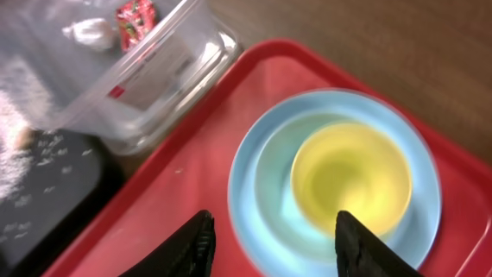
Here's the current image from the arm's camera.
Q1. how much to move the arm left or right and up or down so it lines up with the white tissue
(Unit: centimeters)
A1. left by 21.0 centimeters / up by 3.2 centimeters

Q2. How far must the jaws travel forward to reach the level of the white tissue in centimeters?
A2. approx. 25.7 centimeters

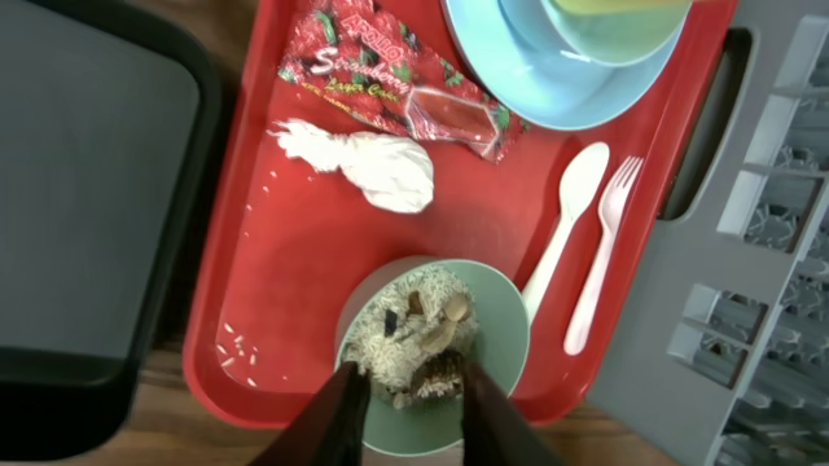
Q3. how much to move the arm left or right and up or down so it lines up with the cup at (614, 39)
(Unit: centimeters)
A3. right by 11.4 centimeters / up by 6.7 centimeters

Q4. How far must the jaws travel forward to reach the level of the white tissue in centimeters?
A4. approx. 13.5 centimeters

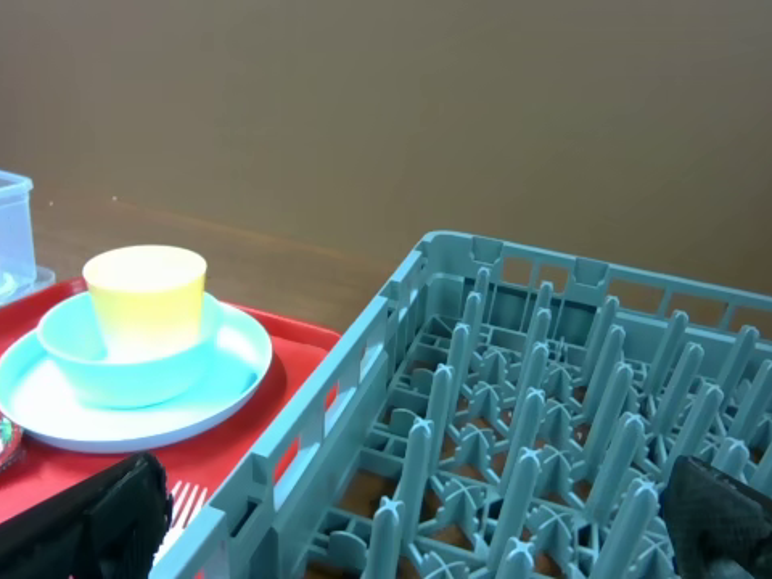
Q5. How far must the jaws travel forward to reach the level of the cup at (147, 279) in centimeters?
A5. approx. 26.1 centimeters

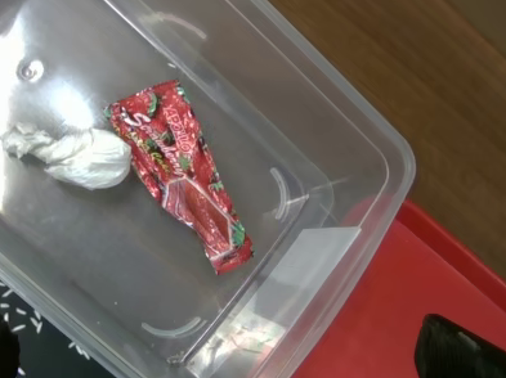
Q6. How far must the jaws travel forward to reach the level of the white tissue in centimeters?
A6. approx. 15.7 centimeters

